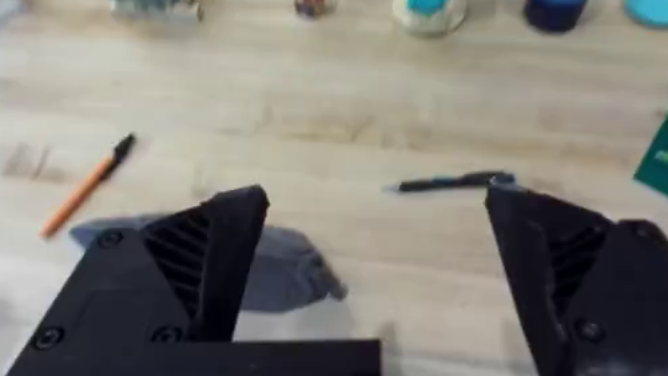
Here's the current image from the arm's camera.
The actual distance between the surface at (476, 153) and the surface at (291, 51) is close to 27.6 centimeters.
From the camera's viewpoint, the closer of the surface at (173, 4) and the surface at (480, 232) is the surface at (480, 232).
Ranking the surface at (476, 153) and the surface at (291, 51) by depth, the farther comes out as the surface at (291, 51).
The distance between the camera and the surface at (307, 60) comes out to 63.4 centimeters.
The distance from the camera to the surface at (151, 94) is 63.2 centimeters.
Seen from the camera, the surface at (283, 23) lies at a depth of 66.7 centimeters.
